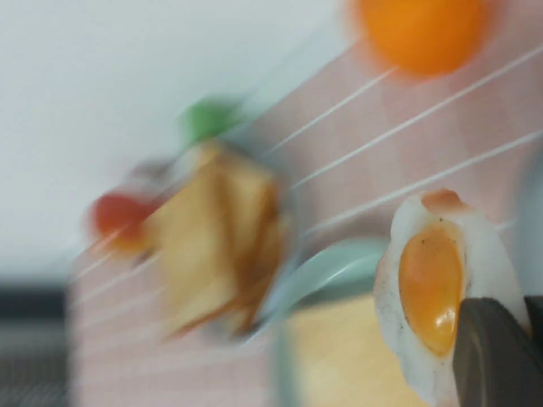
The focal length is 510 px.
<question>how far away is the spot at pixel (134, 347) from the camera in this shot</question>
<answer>68.5 centimetres</answer>
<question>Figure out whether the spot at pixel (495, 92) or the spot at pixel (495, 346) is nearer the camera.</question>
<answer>the spot at pixel (495, 346)</answer>
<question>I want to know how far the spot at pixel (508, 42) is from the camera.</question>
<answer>26.1 centimetres</answer>
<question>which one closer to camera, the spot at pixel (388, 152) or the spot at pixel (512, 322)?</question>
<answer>the spot at pixel (512, 322)</answer>
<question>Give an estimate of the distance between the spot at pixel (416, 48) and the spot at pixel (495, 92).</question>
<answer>4.8 centimetres</answer>
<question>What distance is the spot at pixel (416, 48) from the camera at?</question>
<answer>27.1 centimetres</answer>
